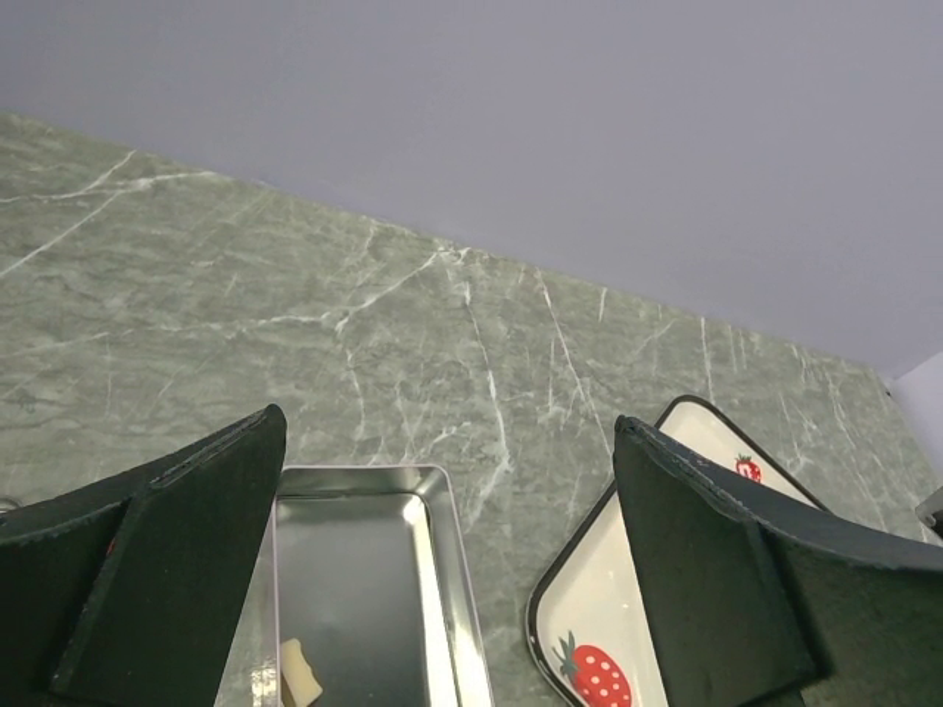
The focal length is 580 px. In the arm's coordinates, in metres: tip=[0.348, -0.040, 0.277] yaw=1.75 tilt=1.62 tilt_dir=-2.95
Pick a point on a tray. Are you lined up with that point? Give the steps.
Tray: pixel (374, 589)
Spot straight below the gripper: (287, 661)
Gap right in the image ≈ 0.049 m
Gap up in the image ≈ 0.053 m
Image right, in the arm's axes = (cos(yaw), sin(yaw)) = (cos(1.75), sin(1.75)) = (-0.178, 0.984)
Image up, in the arm's axes = (-sin(yaw), cos(yaw)) = (-0.984, -0.178)
Move = gap right × image right + gap up × image up = 0.049 × (-0.178, 0.984) + 0.053 × (-0.984, -0.178) = (-0.061, 0.039) m
Target = tip + move = (0.348, -0.040) + (-0.061, 0.039) = (0.287, -0.001) m
Length of the move = √((-0.061)² + 0.039²) = 0.072 m
Lined up (within 0.02 m)? 0.072 ≥ 0.02, so no
